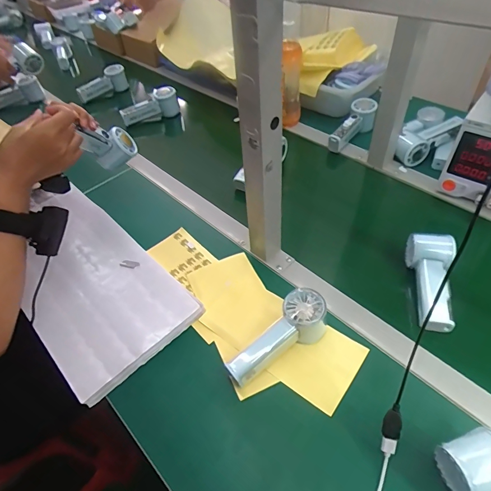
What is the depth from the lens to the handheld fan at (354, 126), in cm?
80.3
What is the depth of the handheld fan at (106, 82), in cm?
104.0
